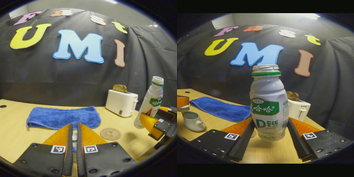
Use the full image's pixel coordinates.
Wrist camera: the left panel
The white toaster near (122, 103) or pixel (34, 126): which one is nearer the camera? Pixel (34, 126) is closer.
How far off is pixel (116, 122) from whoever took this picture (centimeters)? About 41.3 centimeters.
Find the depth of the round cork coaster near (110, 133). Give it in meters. 0.284 meters.
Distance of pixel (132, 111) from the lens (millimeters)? That's 474 millimeters.
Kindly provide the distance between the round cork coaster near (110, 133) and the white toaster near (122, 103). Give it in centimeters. I get 26.8 centimeters.
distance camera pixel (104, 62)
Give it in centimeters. Maybe 63.9 centimeters.
